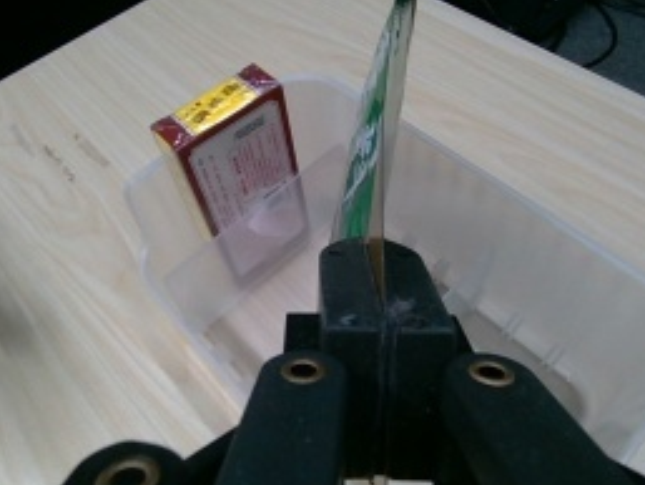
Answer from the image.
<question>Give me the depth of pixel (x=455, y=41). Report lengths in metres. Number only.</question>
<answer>0.451</answer>
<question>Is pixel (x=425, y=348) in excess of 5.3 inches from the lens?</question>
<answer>no</answer>
